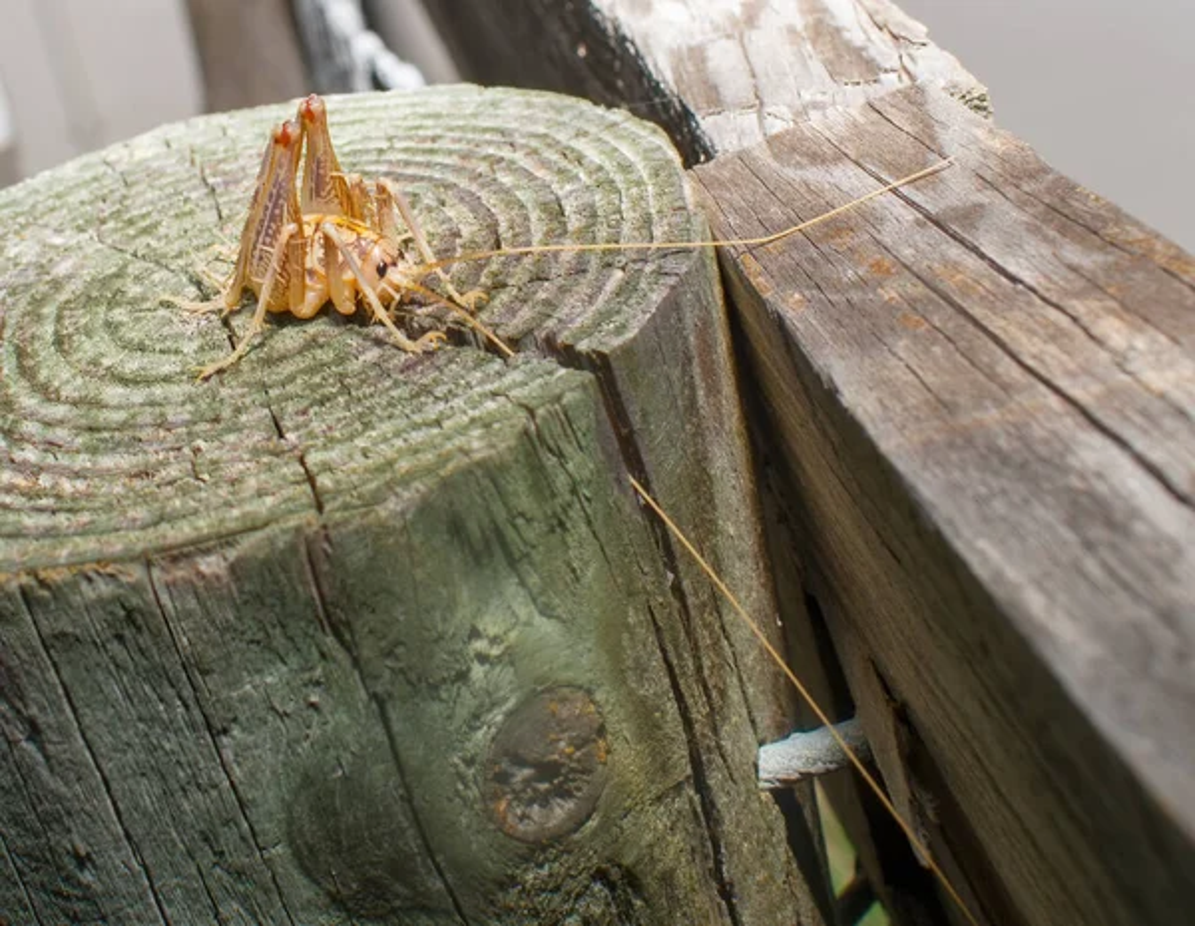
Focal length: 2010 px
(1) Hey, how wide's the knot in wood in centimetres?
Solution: Approximately 1.5 cm.
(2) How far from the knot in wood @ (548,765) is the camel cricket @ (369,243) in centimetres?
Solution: Approximately 7.8 cm.
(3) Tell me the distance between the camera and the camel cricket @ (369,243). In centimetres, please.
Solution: Approximately 27.9 cm.
